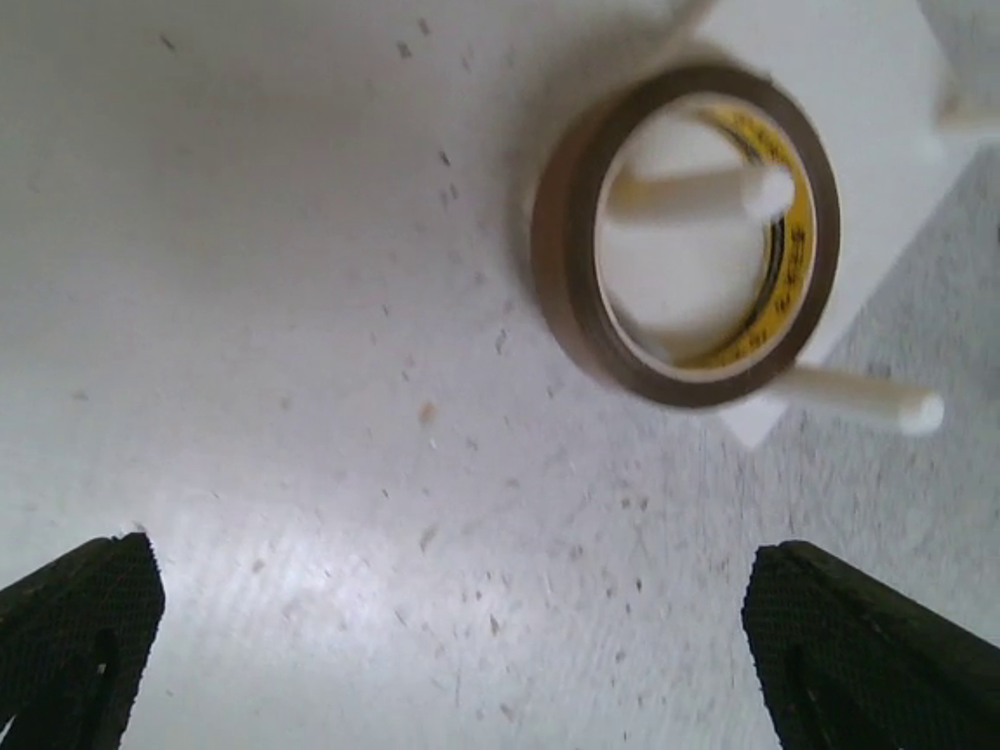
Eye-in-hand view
<question>Let's figure out how wide the tape roll is. Measure in inches.</question>
<answer>3.8</answer>
<question>Say the depth of the tape roll. Measure in inches.</question>
<answer>7.7</answer>
